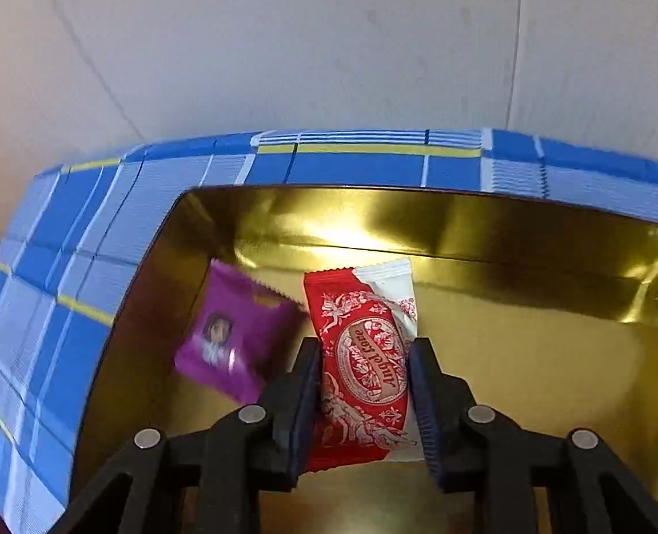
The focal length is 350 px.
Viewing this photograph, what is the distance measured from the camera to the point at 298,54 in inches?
9.35

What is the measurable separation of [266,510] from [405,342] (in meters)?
0.116

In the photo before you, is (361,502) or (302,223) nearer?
(361,502)

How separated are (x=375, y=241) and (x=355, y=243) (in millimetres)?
12

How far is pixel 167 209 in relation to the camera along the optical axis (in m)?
0.268

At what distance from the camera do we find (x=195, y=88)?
286mm

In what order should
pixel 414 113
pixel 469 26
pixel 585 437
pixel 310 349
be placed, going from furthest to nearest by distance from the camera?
pixel 414 113 > pixel 469 26 > pixel 310 349 > pixel 585 437

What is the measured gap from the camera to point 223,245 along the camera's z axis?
22.2 cm

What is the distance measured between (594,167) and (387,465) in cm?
22.6

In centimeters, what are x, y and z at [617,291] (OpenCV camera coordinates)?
(15.4, 1.5, 14.3)

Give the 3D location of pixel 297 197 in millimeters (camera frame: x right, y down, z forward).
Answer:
(-16, -35, 173)

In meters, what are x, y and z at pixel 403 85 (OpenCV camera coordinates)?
(0.055, -0.140, 0.242)

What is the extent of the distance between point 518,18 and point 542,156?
9.8 cm

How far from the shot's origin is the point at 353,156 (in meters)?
0.233

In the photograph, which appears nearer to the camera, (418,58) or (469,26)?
(469,26)

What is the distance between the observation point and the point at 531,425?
131 mm

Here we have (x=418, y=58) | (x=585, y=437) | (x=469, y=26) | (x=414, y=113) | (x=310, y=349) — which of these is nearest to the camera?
(x=585, y=437)

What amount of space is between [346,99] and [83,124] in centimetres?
36.0

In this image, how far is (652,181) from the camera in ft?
0.538

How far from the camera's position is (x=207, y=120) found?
0.320 metres

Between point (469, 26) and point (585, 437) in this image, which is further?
point (469, 26)

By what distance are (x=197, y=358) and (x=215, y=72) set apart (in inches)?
9.52

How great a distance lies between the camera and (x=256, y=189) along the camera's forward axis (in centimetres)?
17.5
